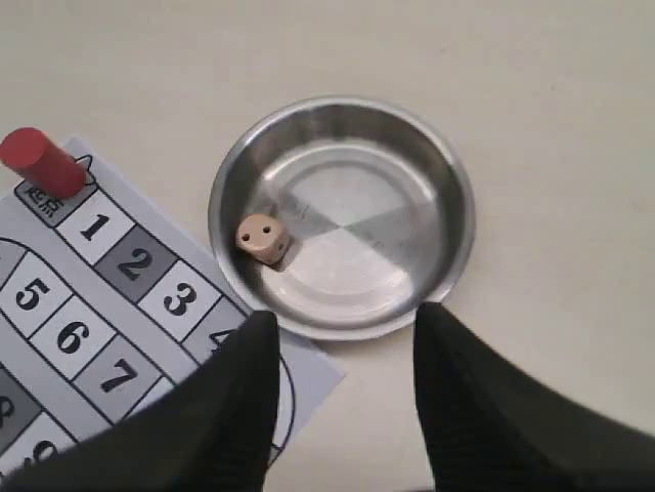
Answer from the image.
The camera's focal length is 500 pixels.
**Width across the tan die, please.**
Approx. 1.6 inches.

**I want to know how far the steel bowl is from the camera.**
Approx. 13.6 inches.

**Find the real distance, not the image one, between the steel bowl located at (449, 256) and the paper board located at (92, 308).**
Approx. 10.1 inches.

